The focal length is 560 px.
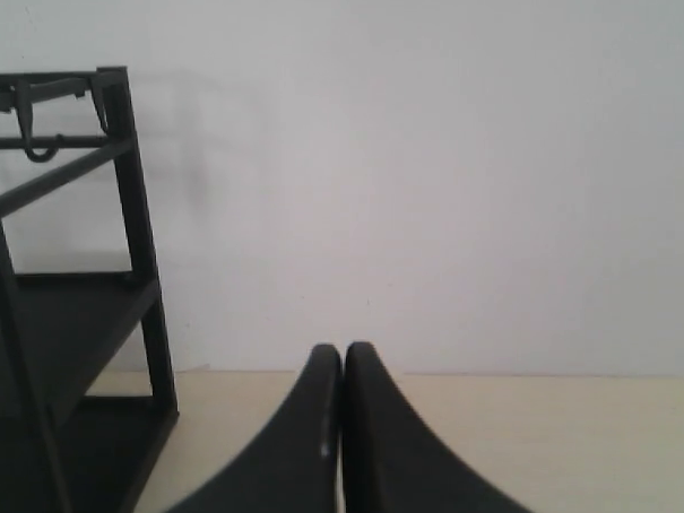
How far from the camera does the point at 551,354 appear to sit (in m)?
0.688

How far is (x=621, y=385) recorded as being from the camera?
67.6 centimetres

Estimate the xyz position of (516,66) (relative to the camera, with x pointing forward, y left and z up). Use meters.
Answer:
(0.555, -0.175, 0.191)

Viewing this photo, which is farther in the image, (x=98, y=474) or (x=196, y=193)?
(x=196, y=193)

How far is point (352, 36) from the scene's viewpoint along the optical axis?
1.820ft

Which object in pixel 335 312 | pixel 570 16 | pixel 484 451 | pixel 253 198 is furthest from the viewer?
pixel 335 312

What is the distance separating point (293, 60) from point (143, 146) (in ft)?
0.637

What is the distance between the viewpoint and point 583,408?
2.095ft

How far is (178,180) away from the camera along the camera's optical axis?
24.83 inches

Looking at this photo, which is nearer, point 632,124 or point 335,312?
point 632,124

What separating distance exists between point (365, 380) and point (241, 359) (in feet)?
2.138

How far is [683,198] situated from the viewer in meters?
0.597

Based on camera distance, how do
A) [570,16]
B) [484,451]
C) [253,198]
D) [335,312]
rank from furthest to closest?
[335,312], [253,198], [484,451], [570,16]

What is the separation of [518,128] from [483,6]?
127 millimetres

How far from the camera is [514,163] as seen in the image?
0.595 metres

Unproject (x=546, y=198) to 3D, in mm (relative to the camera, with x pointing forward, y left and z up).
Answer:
(608, -224, 64)

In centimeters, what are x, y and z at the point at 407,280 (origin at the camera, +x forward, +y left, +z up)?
(66.1, -7.8, -2.9)

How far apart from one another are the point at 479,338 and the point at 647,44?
14.34 inches

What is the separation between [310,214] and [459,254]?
0.178m

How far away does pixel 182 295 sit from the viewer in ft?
2.270

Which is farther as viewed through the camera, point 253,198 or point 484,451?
point 253,198

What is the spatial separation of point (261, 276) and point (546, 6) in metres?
0.420

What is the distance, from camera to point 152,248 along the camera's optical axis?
0.570 metres
